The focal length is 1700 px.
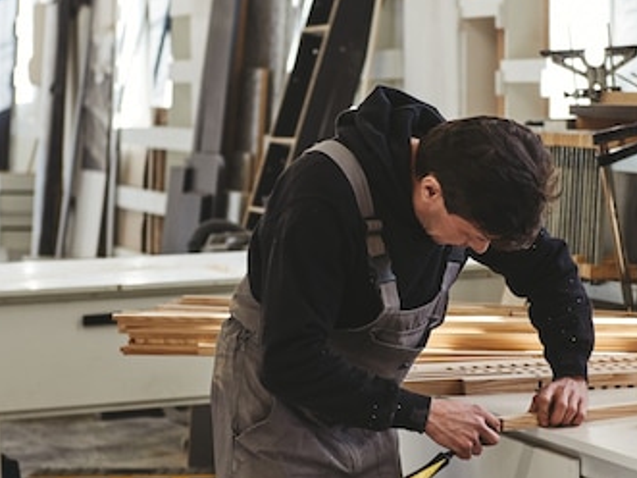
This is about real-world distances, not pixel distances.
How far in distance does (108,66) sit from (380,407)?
8.14m

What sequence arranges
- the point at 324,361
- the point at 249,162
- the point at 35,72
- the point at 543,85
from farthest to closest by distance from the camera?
the point at 35,72, the point at 249,162, the point at 543,85, the point at 324,361

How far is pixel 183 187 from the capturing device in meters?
9.16

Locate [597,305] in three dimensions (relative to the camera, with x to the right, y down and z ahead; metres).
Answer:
(0.79, 0.19, 4.79)

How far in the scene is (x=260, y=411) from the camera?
126 inches

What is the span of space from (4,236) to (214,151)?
12.0ft

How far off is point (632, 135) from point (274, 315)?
6.00 ft

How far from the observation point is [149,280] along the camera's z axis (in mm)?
5168

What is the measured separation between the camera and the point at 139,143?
1039 centimetres

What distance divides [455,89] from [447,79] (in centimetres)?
6

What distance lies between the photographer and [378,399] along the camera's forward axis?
3.04 metres

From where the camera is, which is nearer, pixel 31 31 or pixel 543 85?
pixel 543 85

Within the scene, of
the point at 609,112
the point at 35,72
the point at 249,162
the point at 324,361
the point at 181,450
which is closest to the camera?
the point at 324,361

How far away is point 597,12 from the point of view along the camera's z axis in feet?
20.0

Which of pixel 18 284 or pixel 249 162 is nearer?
pixel 18 284

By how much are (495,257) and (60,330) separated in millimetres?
1920

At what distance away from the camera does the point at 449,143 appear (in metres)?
2.85

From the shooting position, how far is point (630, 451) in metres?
2.99

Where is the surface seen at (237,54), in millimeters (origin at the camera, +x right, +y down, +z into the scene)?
(-426, -972, 9018)

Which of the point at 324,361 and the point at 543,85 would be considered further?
the point at 543,85

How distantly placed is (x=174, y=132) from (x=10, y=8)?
13.0 feet

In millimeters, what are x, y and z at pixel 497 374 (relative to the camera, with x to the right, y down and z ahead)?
(387, 294, 3660)

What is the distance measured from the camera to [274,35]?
351 inches
